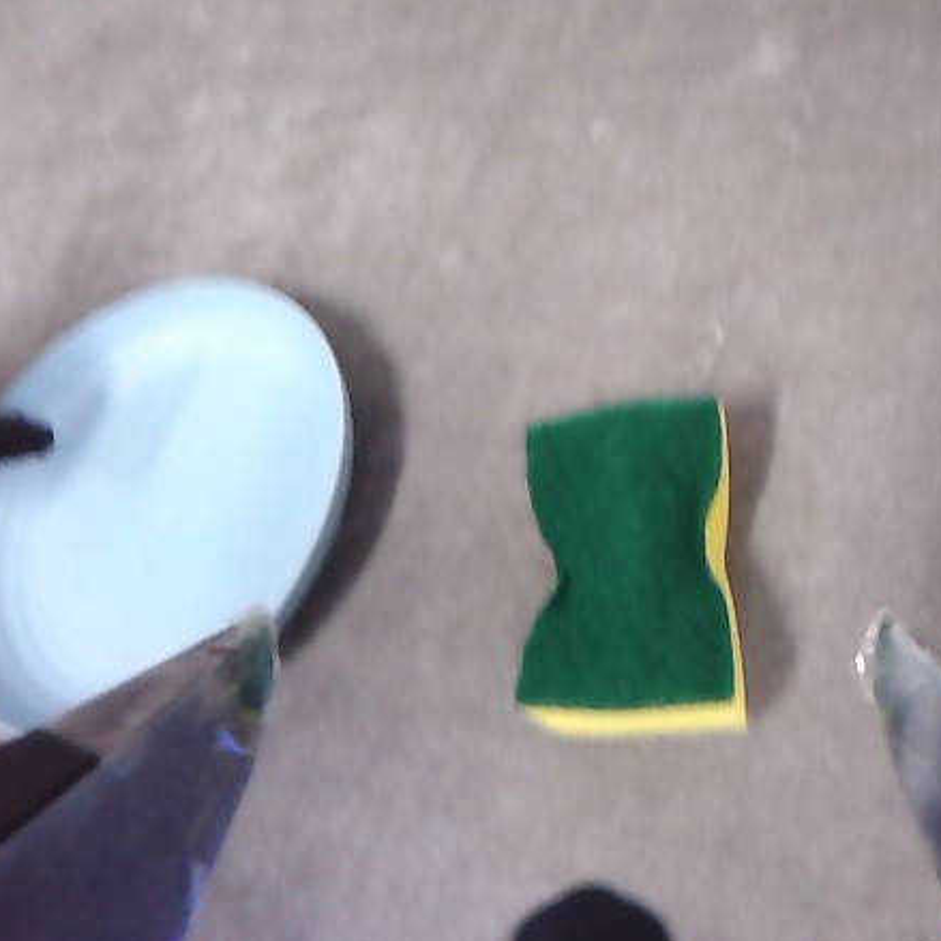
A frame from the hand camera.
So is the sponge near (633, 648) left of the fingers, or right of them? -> Right
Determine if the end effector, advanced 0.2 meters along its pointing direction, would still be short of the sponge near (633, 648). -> No
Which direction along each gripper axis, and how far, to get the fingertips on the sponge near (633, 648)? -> 0.017 meters right, 0.081 meters down, 0.124 meters forward
